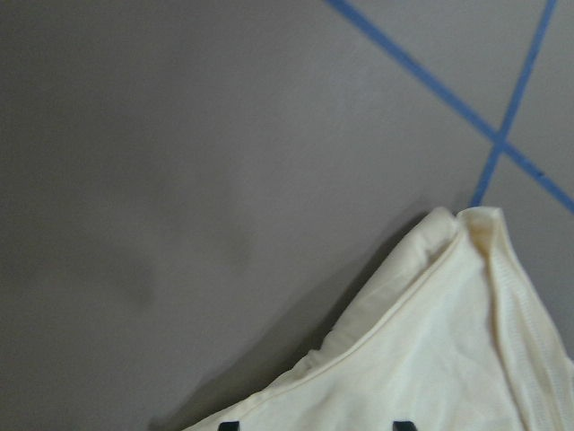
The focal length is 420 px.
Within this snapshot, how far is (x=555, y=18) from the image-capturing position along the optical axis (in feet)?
1.08

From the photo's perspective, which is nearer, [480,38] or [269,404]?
[269,404]

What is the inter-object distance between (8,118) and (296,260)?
15.6 cm

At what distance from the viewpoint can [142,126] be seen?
8.04 inches

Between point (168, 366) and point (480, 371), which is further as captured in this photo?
point (480, 371)

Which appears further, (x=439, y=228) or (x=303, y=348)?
(x=439, y=228)

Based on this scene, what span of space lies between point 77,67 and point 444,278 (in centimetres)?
23.9

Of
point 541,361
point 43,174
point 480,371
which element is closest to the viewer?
point 43,174

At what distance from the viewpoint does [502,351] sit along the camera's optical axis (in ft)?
0.98

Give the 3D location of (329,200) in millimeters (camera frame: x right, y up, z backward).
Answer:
(25, 10, -249)

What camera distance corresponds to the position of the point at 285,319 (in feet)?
0.79

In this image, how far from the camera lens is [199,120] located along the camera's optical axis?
0.707ft

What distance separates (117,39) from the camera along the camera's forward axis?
199 mm

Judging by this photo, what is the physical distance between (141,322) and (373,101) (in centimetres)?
18.5

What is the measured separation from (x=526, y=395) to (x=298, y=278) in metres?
0.21

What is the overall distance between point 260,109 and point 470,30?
0.17 meters

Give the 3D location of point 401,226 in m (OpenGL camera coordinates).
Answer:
(0.074, -0.006, -0.271)

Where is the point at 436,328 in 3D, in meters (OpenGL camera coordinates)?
(0.097, -0.072, -0.272)

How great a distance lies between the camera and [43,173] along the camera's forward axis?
18.8 centimetres

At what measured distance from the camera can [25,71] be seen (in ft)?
0.60

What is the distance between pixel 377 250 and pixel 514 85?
169 millimetres

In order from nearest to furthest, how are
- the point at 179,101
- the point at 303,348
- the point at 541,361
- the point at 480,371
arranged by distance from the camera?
the point at 179,101
the point at 303,348
the point at 480,371
the point at 541,361

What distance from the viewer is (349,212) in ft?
0.84
